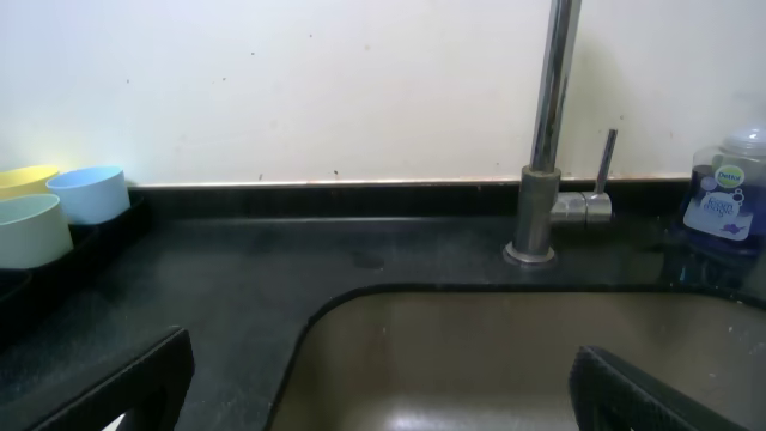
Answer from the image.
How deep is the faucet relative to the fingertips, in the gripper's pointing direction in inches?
About 11.3 inches.

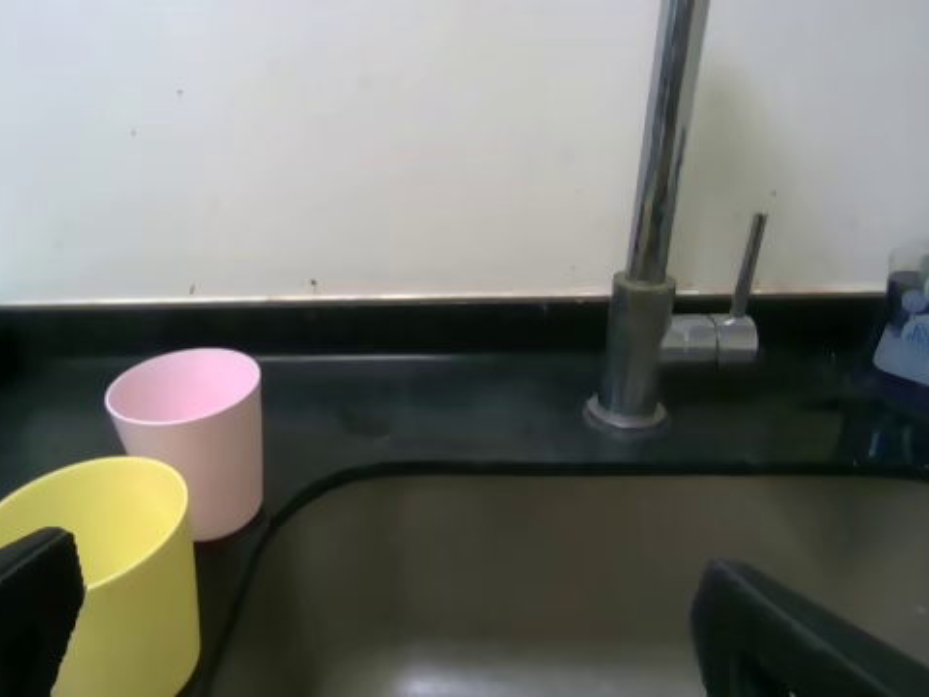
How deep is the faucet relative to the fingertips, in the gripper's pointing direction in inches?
About 11.3 inches.

